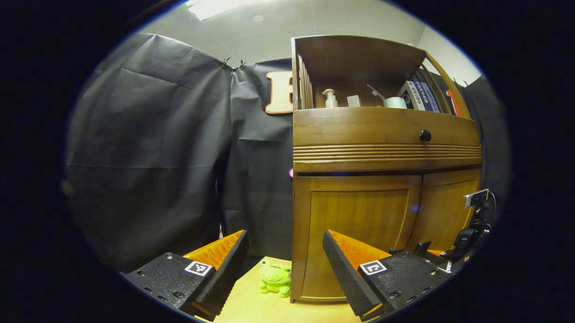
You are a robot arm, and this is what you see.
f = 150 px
Depth of the pump bottle at (x=330, y=97) from the viewer?
Options: 52 cm | 32 cm
-> 52 cm
what depth is the spot at (x=413, y=160) at
Options: 4 cm | 46 cm | 21 cm | 10 cm
-> 21 cm
Estimate how far from the lens the wooden shoe cabinet at (x=384, y=134) is.
Options: 13 cm | 24 cm
-> 24 cm
what depth is the spot at (x=286, y=111) at
Options: 50 cm | 24 cm | 35 cm | 72 cm
-> 72 cm
The spot at (x=210, y=233) and the wooden shoe cabinet at (x=384, y=134): distance?
Options: 73 cm | 103 cm | 146 cm
-> 73 cm
Between the pump bottle at (x=330, y=97) and the spot at (x=293, y=273), what's the distance?
Options: 67 cm | 25 cm | 41 cm | 15 cm
-> 67 cm
Tell me: the spot at (x=303, y=229) or the spot at (x=210, y=233), which is nearer the camera?
Options: the spot at (x=210, y=233) | the spot at (x=303, y=229)
-> the spot at (x=303, y=229)
